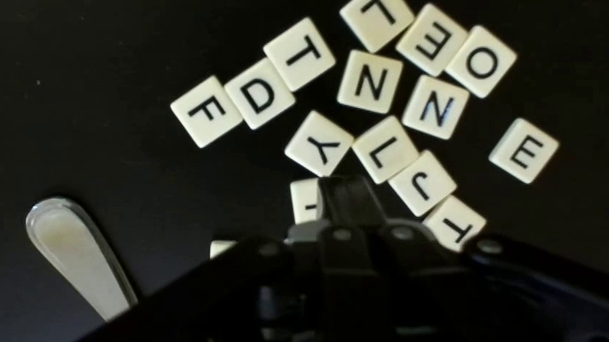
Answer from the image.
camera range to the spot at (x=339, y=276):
104 millimetres
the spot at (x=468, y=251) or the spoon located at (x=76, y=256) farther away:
The spoon located at (x=76, y=256)
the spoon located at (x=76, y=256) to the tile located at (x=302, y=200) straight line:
86 millimetres
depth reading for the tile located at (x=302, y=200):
197 millimetres
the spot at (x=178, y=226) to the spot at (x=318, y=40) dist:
84 millimetres
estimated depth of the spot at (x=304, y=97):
186 millimetres
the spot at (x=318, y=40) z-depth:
179 millimetres
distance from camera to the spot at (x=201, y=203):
192 millimetres
